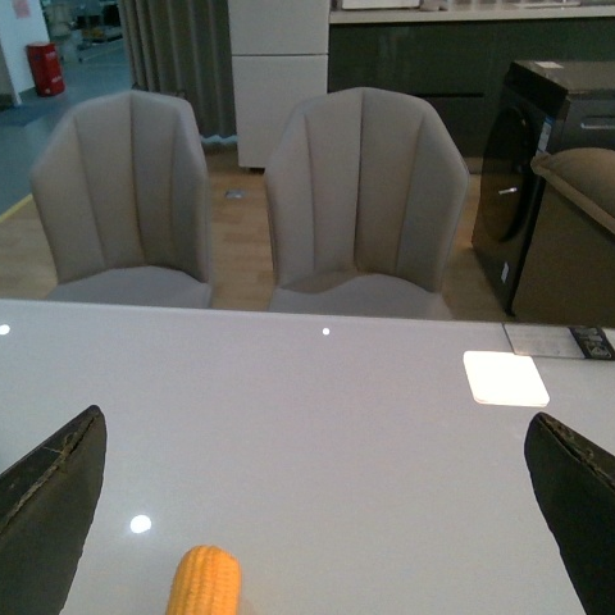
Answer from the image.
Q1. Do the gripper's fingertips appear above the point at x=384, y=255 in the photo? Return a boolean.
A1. False.

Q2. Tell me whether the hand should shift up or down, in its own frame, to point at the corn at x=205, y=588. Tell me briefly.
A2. Shift down.

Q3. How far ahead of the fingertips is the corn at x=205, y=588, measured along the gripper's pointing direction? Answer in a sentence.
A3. The remaining forward travel before the fingers are even with the corn at x=205, y=588 is 13.8 cm.

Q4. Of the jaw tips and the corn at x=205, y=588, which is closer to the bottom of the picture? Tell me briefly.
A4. The corn at x=205, y=588 is nearer the bottom of the picture than the jaw tips.

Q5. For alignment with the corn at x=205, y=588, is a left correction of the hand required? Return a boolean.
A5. True

